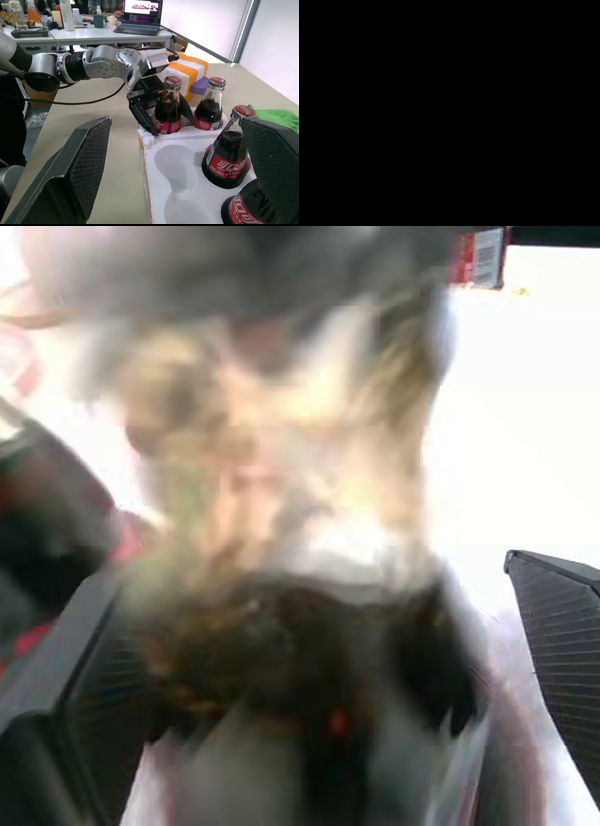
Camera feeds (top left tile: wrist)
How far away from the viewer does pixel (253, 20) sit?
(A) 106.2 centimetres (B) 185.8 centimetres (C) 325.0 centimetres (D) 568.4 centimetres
A

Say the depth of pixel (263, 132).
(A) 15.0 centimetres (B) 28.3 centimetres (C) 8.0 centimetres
C

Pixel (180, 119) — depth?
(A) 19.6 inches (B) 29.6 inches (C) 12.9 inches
C

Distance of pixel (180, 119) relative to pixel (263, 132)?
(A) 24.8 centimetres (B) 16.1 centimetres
A

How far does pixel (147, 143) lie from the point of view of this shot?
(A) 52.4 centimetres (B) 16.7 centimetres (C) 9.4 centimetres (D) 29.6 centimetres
D

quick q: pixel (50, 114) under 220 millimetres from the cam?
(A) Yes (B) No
B

